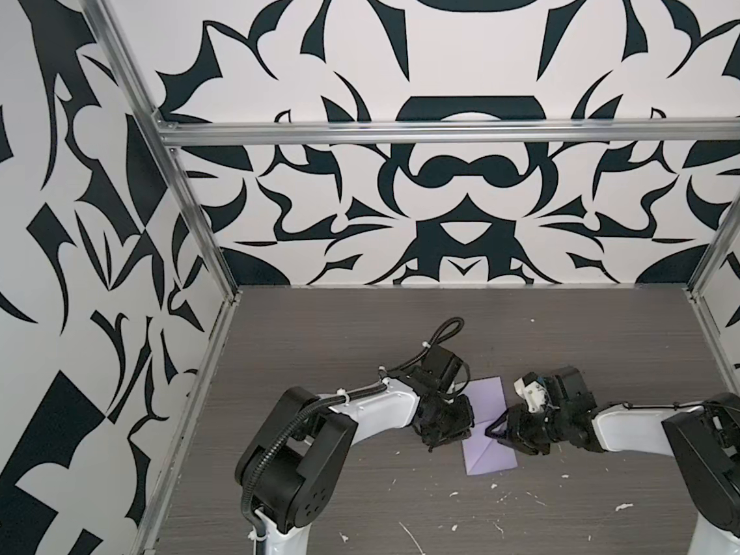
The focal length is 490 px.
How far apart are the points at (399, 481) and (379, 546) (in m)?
0.120
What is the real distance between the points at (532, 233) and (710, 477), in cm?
77.5
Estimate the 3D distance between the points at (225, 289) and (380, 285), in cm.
39.2
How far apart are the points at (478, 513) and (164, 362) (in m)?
0.700
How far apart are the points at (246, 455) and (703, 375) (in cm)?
100.2
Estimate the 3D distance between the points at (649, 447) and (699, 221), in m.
0.746
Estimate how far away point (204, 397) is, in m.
1.067
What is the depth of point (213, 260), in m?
1.182
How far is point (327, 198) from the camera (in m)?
1.094
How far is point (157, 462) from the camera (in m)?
0.951
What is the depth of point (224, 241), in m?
1.174
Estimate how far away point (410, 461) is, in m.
0.949
